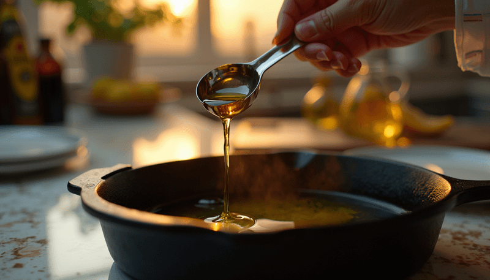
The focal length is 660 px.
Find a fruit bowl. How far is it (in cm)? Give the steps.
Position in the image: (124, 96)
Opposite edges: (90, 95), (158, 97)
Span in pixels = sqrt((158 - 90)^2 + (97 - 95)^2) = 68 px
Actual span ≈ 17.5 cm
Distance = focal length * actual span / span in pixels = 660 * 17.5 / 68 = 169.9 cm
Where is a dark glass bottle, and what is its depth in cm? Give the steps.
Position in the image: (50, 85)
Opposite edges: (43, 38), (56, 124)
Span in pixels = sqrt((56 - 43)^2 + (124 - 38)^2) = 87 px
Actual span ≈ 19.8 cm
Distance = focal length * actual span / span in pixels = 660 * 19.8 / 87 = 150.2 cm
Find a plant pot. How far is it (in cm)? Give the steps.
Position in the image: (108, 60)
Opposite edges: (84, 62), (133, 58)
Span in pixels = sqrt((133 - 84)^2 + (62 - 58)^2) = 49 px
Actual span ≈ 13.8 cm
Distance = focal length * actual span / span in pixels = 660 * 13.8 / 49 = 185.9 cm
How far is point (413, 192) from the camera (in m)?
0.898
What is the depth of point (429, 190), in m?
0.872
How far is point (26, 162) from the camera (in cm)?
110.2
